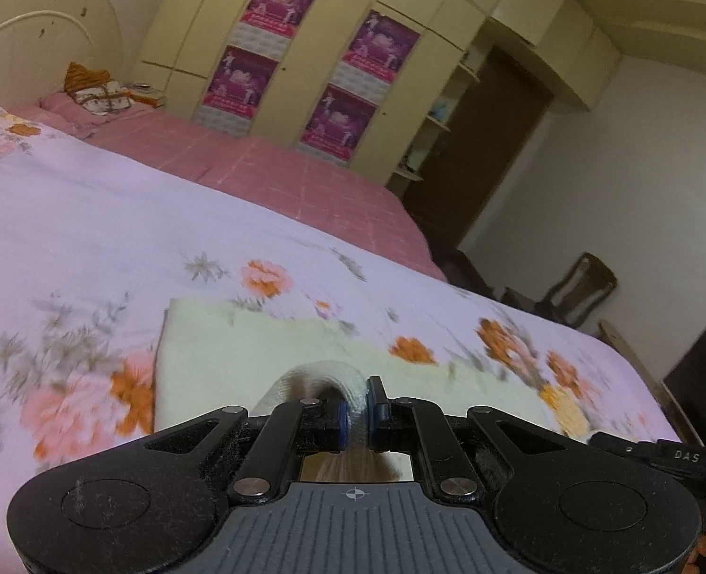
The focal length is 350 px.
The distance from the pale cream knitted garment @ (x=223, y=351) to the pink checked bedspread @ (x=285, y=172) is 4.4 feet.
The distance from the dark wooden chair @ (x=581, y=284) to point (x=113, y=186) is 8.5 feet.
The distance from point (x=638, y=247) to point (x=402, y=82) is 6.4 feet.
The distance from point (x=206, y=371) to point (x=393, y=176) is 9.3 feet.
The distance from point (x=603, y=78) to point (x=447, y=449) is 11.9 feet.
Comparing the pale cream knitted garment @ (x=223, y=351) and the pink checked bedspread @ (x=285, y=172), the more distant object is the pink checked bedspread.
